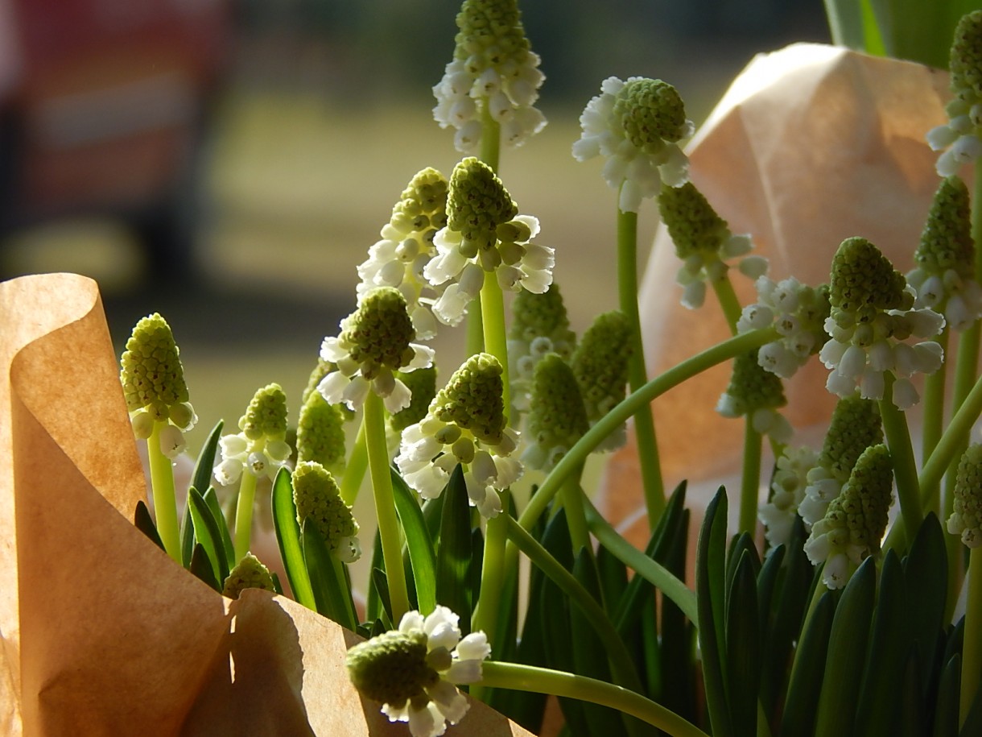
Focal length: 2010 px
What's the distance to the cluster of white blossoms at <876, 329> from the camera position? 37.6 centimetres
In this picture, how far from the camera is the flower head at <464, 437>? 37.9 centimetres
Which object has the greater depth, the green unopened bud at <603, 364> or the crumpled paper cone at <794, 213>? the crumpled paper cone
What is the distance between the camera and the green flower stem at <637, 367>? 46.8 centimetres
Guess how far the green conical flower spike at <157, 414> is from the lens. 41.3 centimetres
